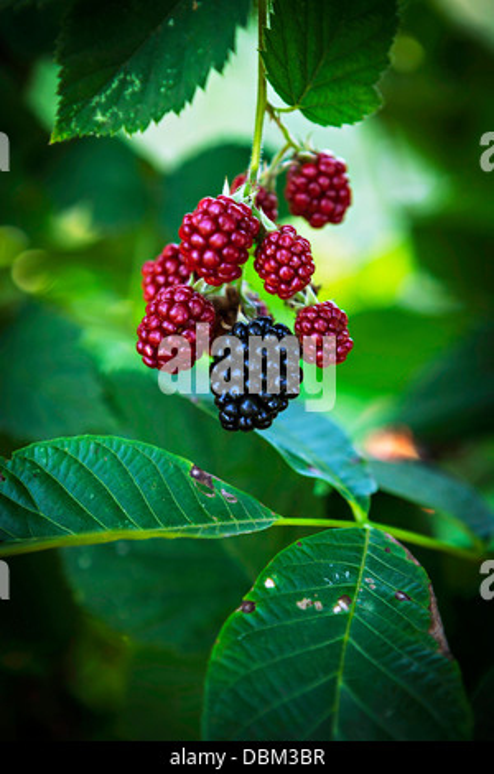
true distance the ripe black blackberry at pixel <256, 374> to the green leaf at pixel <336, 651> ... 5 cm
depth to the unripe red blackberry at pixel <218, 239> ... 18 cm
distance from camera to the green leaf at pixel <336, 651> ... 18 cm
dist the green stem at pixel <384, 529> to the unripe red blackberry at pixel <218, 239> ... 8 cm
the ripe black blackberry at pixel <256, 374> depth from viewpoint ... 19 cm
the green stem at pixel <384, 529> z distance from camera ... 22 cm
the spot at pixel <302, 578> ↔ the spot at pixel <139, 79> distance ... 10 cm
